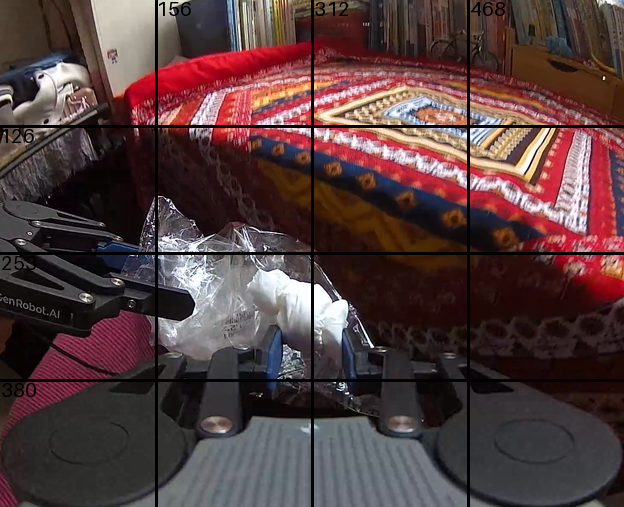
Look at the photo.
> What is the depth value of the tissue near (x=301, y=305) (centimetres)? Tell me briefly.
14 centimetres or so.
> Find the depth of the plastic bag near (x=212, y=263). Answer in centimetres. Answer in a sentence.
Its depth is about 18 centimetres.
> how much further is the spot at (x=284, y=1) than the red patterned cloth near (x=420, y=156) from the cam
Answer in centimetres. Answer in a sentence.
The spot at (x=284, y=1) is 45 centimetres farther back.
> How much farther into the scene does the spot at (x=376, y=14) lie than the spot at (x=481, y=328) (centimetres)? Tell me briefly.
Approximately 44 centimetres.
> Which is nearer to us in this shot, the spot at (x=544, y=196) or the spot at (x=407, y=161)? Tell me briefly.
The spot at (x=544, y=196), it seems.
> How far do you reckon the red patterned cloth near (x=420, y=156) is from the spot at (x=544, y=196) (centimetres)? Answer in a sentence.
My estimate is 9 centimetres.
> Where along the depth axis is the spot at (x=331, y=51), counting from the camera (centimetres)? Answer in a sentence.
The depth is 69 centimetres.
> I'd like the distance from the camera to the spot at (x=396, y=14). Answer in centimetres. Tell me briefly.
Somewhere near 60 centimetres.
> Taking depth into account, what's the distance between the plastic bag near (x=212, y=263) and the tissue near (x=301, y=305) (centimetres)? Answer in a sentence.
The distance is about 7 centimetres.
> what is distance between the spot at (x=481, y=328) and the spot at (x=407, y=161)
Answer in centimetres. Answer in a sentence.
I'd say 12 centimetres.
